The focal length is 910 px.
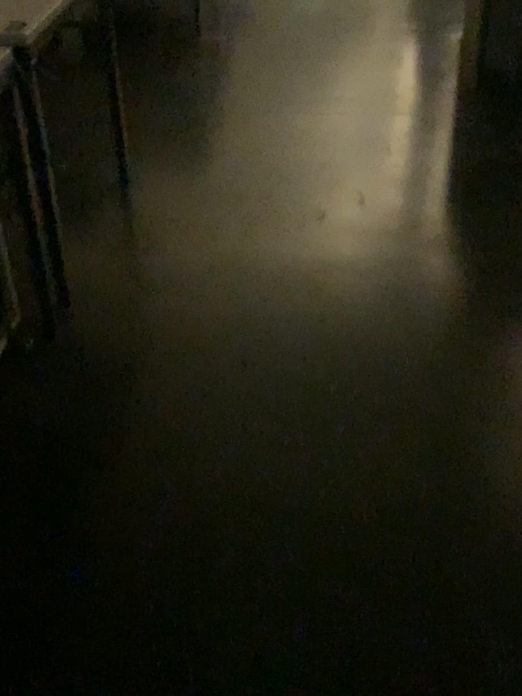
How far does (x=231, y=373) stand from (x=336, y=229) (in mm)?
764

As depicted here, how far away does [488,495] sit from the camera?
1865 mm

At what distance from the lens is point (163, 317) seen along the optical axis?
2.39 m

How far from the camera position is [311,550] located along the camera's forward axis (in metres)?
1.76

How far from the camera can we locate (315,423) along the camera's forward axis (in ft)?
6.76

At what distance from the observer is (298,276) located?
2560 mm

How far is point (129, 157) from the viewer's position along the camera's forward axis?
3181mm

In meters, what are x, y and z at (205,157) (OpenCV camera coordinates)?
(-0.20, -0.67, 3.19)

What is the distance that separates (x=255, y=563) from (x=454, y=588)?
0.37m

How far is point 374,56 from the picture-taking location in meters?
4.05

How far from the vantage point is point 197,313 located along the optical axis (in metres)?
2.41

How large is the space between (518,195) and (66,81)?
202 cm

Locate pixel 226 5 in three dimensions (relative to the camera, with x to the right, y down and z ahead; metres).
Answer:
(-0.18, -1.79, 4.68)

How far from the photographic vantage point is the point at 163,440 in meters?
2.02

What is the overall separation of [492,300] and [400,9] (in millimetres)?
2726

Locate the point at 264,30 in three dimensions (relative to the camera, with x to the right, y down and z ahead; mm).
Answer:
(17, -1538, 4344)

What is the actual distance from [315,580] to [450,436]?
50 centimetres
